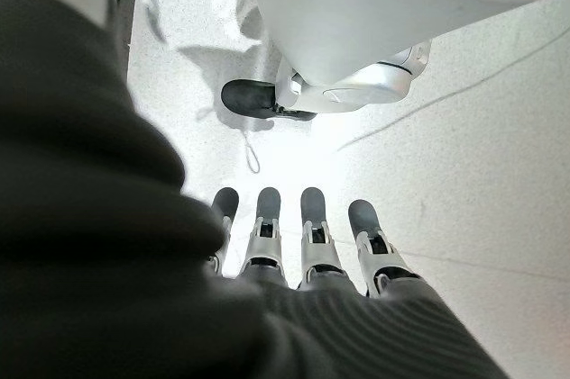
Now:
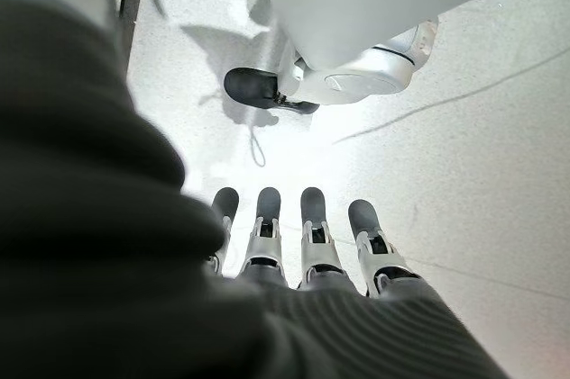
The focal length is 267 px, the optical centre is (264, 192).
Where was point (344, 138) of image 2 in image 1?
[344, 140]
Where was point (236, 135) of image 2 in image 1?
[236, 146]
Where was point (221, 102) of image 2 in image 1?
[219, 115]
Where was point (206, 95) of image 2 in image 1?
[204, 110]
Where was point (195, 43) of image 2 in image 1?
[189, 60]
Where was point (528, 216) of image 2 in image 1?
[537, 202]
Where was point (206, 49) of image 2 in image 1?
[200, 66]
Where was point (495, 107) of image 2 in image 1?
[494, 96]
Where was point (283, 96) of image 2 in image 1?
[281, 107]
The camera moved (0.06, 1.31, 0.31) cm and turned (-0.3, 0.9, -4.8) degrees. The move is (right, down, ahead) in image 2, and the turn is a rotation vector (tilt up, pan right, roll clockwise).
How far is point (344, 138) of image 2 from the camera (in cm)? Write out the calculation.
Same point in image 1: (344, 140)
Lens distortion: small
Corrected for the turn = (344, 140) rotated by (0.3, -0.9, 4.8) degrees = (344, 145)
Disparity in y = 145 - 138 = 7 px, too small to triangulate
Depth by eye ≈ 48.5 cm
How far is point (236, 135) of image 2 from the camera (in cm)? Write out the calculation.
Same point in image 1: (236, 146)
Lens distortion: small
Corrected for the turn = (236, 146) rotated by (0.3, -0.9, 4.8) degrees = (236, 142)
Disparity in y = 142 - 135 = 7 px, too small to triangulate
Depth by eye ≈ 48.3 cm
